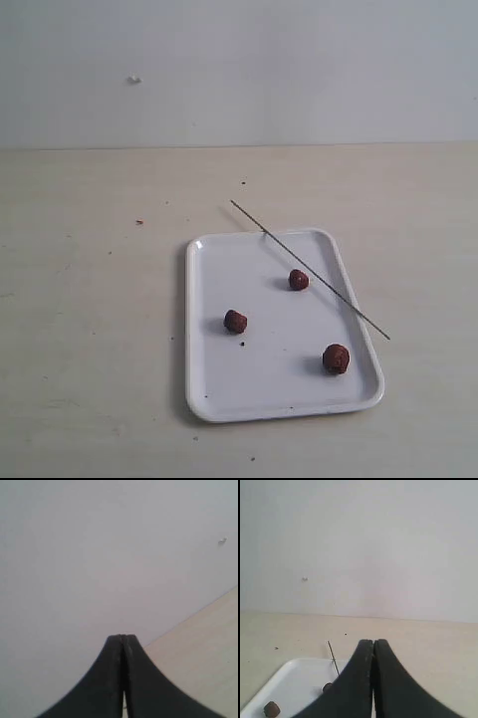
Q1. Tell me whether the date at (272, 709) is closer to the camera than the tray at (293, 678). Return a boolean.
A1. True

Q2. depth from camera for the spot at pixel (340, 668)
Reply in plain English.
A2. In this image, the depth of the spot at pixel (340, 668) is roughly 0.494 m.

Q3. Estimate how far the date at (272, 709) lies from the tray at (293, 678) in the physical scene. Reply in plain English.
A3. The segment joining the tray at (293, 678) and the date at (272, 709) has a length of 0.087 m.

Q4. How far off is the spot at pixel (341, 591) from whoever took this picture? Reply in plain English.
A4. From the viewpoint of this photo, the spot at pixel (341, 591) is 0.718 m away.

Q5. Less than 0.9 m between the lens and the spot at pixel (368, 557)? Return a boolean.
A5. True

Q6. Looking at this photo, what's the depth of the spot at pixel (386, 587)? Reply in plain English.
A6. Measured from the camera, the spot at pixel (386, 587) is 0.683 m away.

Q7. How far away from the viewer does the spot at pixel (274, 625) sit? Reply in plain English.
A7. The z-distance from the camera to the spot at pixel (274, 625) is 0.718 m.

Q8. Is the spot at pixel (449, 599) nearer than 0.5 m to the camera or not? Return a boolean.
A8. False

